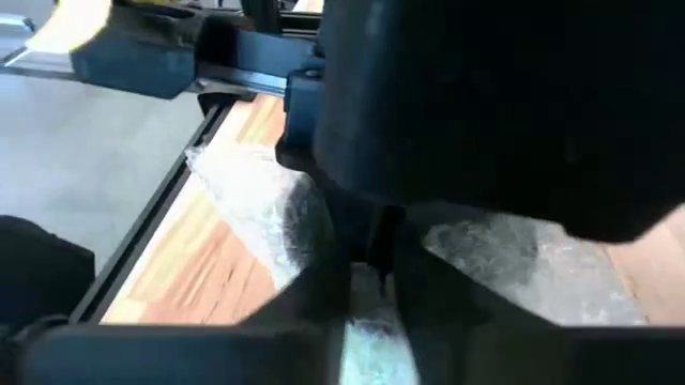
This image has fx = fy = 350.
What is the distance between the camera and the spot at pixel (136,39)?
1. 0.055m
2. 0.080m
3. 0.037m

2

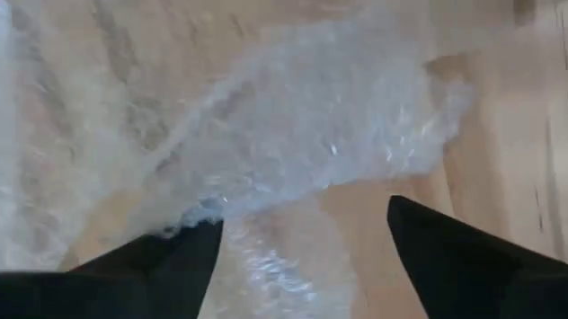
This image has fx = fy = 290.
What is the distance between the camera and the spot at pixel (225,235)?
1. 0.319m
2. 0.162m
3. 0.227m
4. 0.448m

2

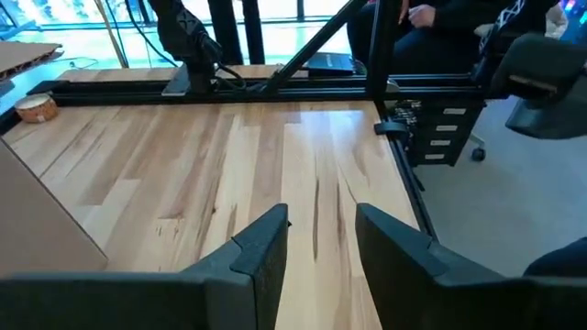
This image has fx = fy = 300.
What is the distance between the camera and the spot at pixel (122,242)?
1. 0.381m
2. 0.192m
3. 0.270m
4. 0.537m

1

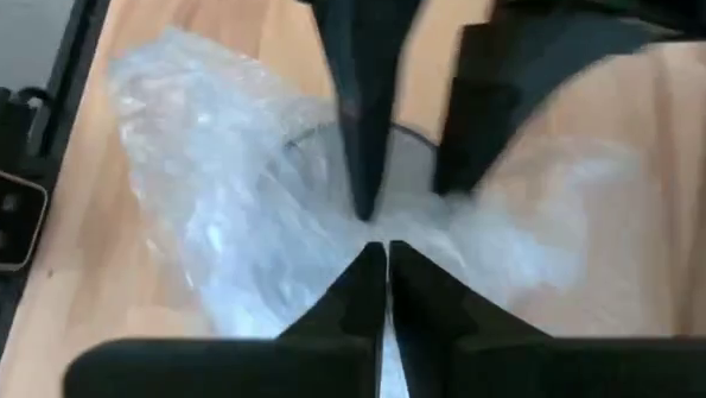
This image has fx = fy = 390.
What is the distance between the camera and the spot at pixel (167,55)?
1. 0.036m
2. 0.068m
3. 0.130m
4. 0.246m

4

